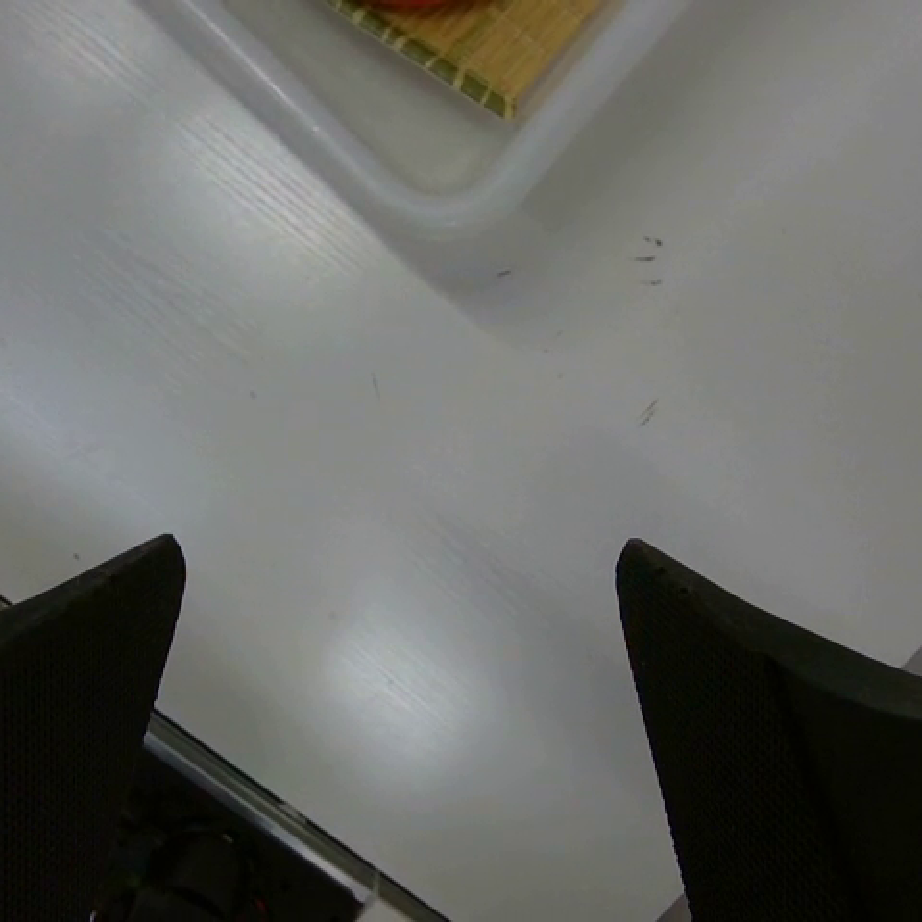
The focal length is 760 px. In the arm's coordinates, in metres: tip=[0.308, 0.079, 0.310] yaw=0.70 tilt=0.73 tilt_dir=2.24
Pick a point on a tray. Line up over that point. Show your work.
Tray: at (506, 50)
Spot straight below the gripper: (410, 416)
Error right in the picture ≈ 0.050 m
Error up in the picture ≈ 0.191 m
Picture right, in the arm's axes = (cos(yaw), sin(yaw)) = (cos(0.70), sin(0.70)) = (0.765, 0.644)
Picture up, in the arm's axes = (-sin(yaw), cos(yaw)) = (-0.644, 0.765)
Move = error right × picture right + error up × picture up = 0.050 × (0.765, 0.644) + 0.191 × (-0.644, 0.765) = (-0.085, 0.178) m
Goal = tip + move = (0.308, 0.079) + (-0.085, 0.178) = (0.223, 0.257) m
Length of the move = √((-0.085)² + 0.178²) = 0.197 m
Already lined up (within 0.02 m)? 0.197 ≥ 0.02, so no
